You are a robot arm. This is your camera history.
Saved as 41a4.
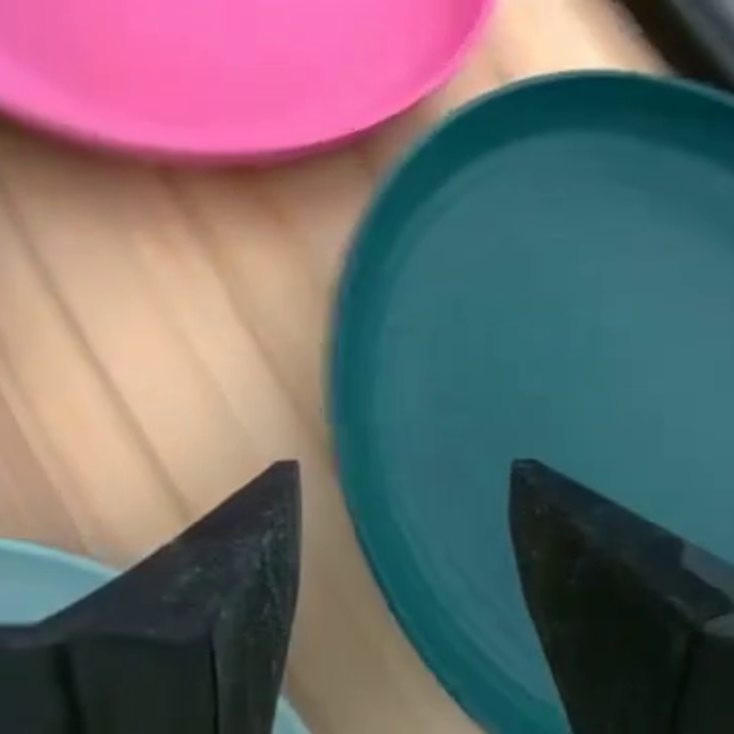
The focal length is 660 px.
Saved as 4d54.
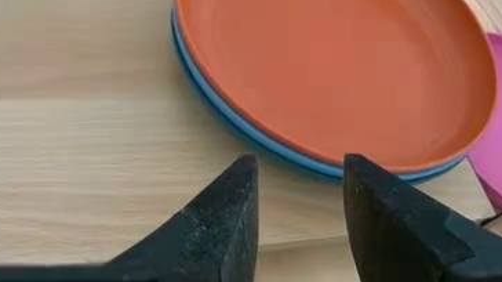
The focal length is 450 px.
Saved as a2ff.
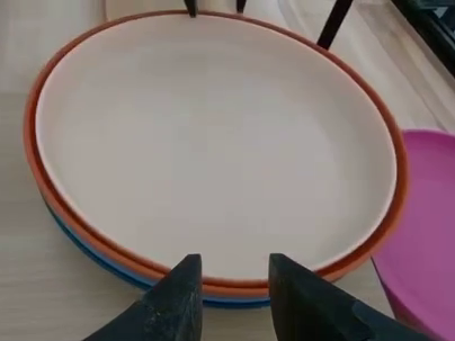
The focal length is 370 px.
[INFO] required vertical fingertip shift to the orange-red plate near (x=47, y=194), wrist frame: 0.5cm up
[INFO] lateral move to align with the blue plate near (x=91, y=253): 6.0cm to the left
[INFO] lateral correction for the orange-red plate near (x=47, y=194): Left
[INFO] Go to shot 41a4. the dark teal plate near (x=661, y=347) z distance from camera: 20.3cm
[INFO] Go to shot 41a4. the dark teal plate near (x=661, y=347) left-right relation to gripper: Right
